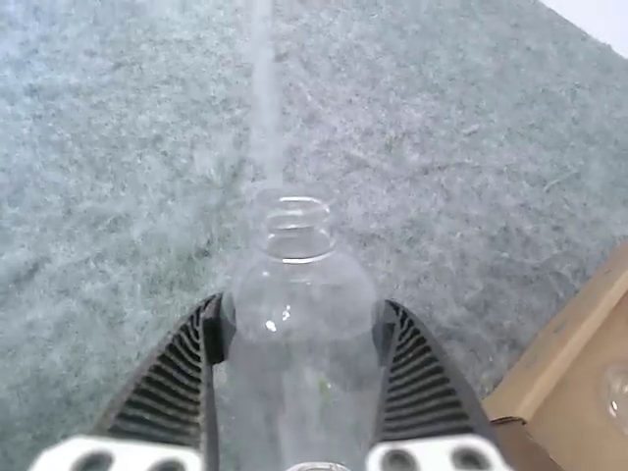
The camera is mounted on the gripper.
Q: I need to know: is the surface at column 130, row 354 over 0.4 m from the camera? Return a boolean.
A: false
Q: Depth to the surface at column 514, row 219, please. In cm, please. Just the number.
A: 26.1
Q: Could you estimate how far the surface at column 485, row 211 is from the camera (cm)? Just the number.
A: 26.1
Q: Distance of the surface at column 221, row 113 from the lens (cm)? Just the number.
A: 27.4
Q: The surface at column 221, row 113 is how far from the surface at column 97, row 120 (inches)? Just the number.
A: 2.8
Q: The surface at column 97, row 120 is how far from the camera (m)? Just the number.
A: 0.261
